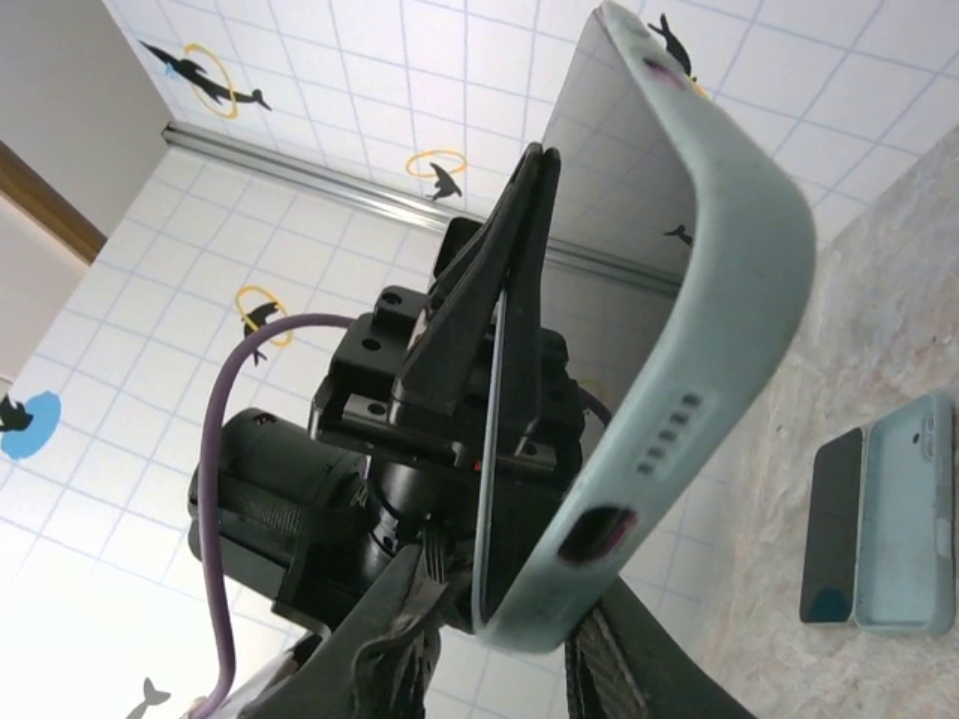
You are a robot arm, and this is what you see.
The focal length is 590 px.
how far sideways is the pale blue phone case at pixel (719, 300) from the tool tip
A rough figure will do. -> Right by 2cm.
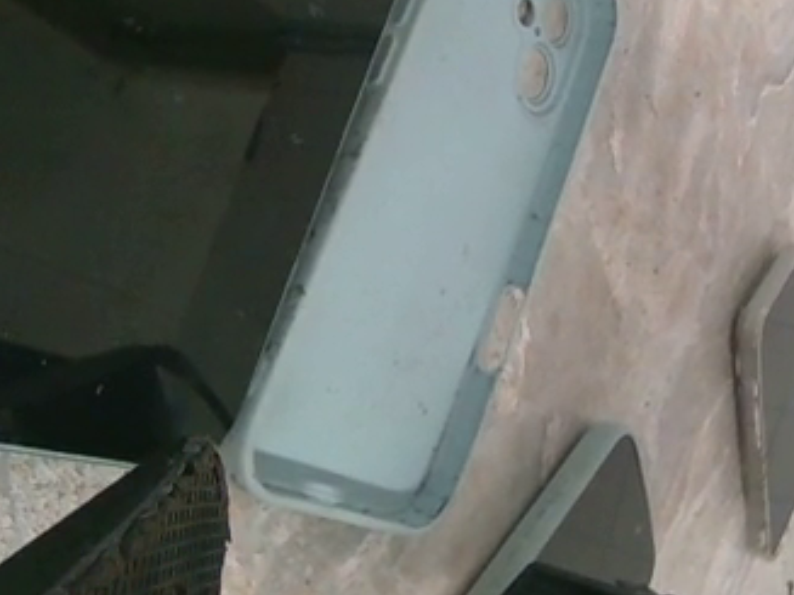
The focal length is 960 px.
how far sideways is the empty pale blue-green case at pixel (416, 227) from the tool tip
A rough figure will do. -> Left by 3cm.
